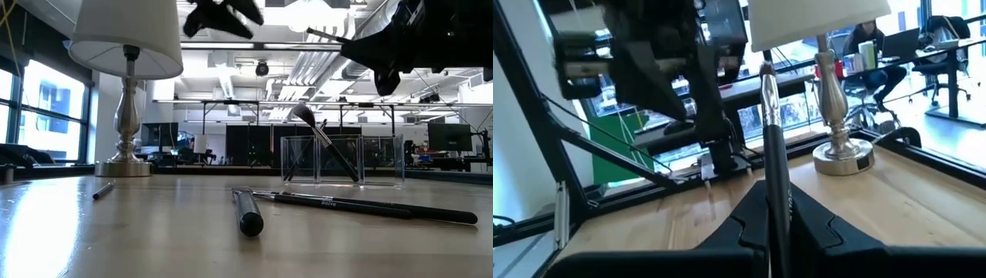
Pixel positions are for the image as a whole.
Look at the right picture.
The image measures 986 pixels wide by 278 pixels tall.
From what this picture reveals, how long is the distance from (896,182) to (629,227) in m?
0.53

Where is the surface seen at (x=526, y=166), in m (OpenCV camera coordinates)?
(-2.459, 0.324, 3.286)

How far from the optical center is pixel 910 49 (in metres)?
2.65

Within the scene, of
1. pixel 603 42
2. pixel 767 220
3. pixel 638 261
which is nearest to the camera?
pixel 638 261

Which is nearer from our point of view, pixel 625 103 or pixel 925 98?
pixel 625 103

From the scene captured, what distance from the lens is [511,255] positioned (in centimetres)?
60.0

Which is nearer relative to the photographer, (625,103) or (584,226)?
(625,103)

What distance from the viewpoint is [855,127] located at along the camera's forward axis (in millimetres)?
751

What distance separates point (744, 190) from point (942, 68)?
12.700 ft

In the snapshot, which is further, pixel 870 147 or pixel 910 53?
pixel 910 53

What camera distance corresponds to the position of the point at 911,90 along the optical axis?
3.81 m

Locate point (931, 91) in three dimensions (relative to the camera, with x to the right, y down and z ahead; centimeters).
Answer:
(266.1, -65.7, 372.4)

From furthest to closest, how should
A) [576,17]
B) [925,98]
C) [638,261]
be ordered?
[925,98]
[576,17]
[638,261]

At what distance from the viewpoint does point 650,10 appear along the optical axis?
26.1cm

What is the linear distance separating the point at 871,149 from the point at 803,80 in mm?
642

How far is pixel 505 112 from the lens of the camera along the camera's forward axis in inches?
123.43

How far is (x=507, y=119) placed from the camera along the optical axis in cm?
314.2

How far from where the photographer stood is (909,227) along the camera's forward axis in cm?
36.8

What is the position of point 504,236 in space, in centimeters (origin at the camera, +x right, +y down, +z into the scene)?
(-55.5, 23.0, 67.0)

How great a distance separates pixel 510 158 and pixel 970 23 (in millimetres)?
6151

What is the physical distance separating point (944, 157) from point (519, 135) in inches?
157.11

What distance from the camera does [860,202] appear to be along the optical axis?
45.7 cm

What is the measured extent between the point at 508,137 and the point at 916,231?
3.94 metres
